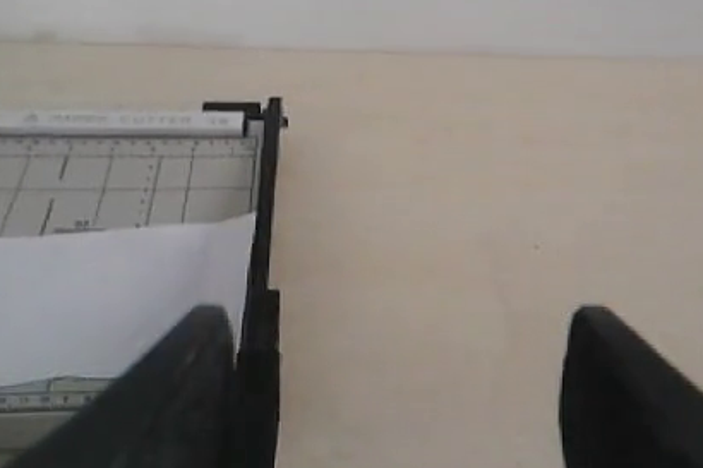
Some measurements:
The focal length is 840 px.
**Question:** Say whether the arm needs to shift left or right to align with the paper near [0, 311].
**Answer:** Left

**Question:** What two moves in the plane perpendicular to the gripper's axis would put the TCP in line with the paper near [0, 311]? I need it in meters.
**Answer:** 0.207 m to the left and 0.167 m down

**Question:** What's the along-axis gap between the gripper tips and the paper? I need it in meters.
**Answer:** About 0.292 m

